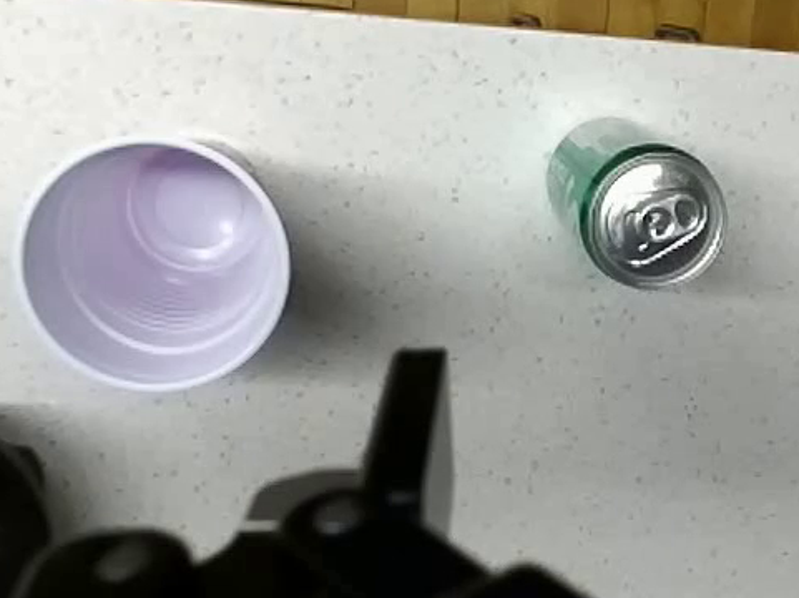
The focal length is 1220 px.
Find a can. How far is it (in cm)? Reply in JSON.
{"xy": [630, 190], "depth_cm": 45.8}
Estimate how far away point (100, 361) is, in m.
0.432
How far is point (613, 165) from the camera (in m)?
0.466
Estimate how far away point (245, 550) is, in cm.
12.0
